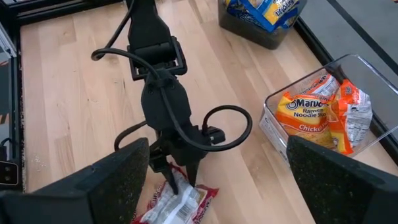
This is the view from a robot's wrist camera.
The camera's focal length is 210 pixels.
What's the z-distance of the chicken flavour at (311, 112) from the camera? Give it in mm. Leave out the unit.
395
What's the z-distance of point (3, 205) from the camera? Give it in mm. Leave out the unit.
37
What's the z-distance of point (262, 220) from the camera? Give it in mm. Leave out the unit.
394
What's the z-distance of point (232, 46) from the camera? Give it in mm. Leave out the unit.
564
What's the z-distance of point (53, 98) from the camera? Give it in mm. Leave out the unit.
497
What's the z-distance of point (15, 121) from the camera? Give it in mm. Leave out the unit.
468
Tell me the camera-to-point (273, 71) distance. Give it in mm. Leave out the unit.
532
